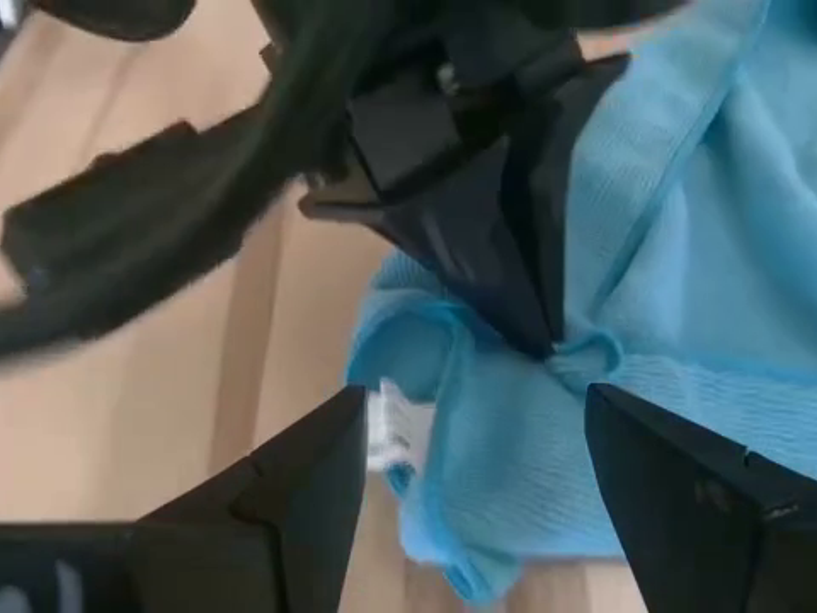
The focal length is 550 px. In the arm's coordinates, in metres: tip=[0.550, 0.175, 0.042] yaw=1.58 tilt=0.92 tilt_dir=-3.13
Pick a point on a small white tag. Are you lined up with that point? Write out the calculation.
Small white tag: at (400, 419)
Spot straight below the gripper: (461, 464)
Offset right in the image ~ -0.016 m
Offset up in the image ~ 0.011 m
Image right, in the arm's axes = (cos(yaw), sin(yaw)) = (cos(1.58), sin(1.58)) = (-0.009, 1.000)
Image up, in the arm's axes = (-sin(yaw), cos(yaw)) = (-1.000, -0.009)
Move = offset right * image right + offset up * image up = -0.016 * (-0.009, 1.000) + 0.011 * (-1.000, -0.009) = (-0.011, -0.016) m
Goal = tip + move = (0.550, 0.175) + (-0.011, -0.016) = (0.539, 0.159) m
Distance to move = sqrt((-0.011)**2 + (-0.016)**2) = 0.019 m
Lined up (within 0.02 m)? 0.019 < 0.02, so yes
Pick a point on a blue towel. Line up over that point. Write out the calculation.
Blue towel: at (768, 220)
Spot straight below the gripper: (461, 464)
Offset right in the image ~ 0.106 m
Offset up in the image ~ 0.081 m
Image right, in the arm's axes = (cos(yaw), sin(yaw)) = (cos(1.58), sin(1.58)) = (-0.009, 1.000)
Image up, in the arm's axes = (-sin(yaw), cos(yaw)) = (-1.000, -0.009)
Move = offset right * image right + offset up * image up = 0.106 * (-0.009, 1.000) + 0.081 * (-1.000, -0.009) = (-0.082, 0.105) m
Goal = tip + move = (0.550, 0.175) + (-0.082, 0.105) = (0.468, 0.280) m
Distance to move = sqrt((-0.082)**2 + 0.105**2) = 0.133 m
Lined up to begin with (within 0.02 m)? 0.133 >= 0.02, so no
